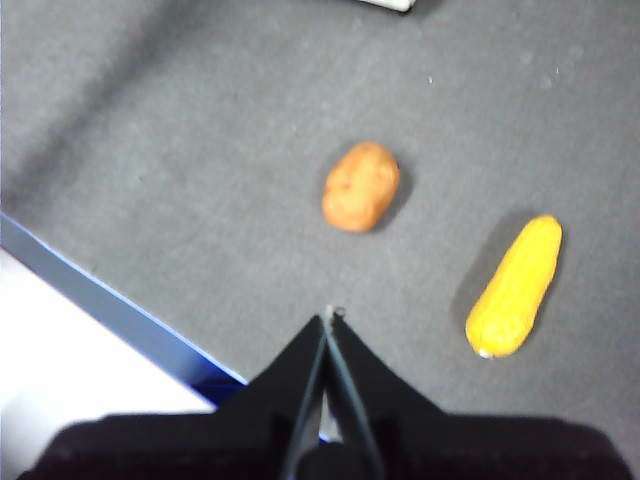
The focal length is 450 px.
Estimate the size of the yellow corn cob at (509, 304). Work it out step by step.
Physical size ≈ 13.4 cm
Opposite edges: (480, 354), (559, 224)
Apparent size = √((559 − 480)² + (354 − 224)²) = 152 px
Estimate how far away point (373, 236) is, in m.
0.442
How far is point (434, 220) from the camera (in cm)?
43.9
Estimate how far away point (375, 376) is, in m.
0.093
